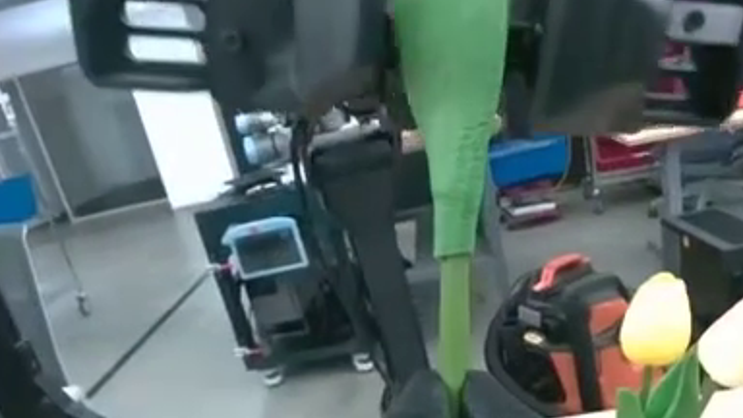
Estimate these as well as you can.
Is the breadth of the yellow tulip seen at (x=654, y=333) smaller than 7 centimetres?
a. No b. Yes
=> b
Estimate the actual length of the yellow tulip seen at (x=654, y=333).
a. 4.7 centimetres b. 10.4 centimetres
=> a
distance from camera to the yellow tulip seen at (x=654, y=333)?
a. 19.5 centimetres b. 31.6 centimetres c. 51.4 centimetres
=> b
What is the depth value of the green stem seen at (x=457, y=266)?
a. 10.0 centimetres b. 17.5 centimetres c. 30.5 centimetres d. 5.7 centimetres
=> a
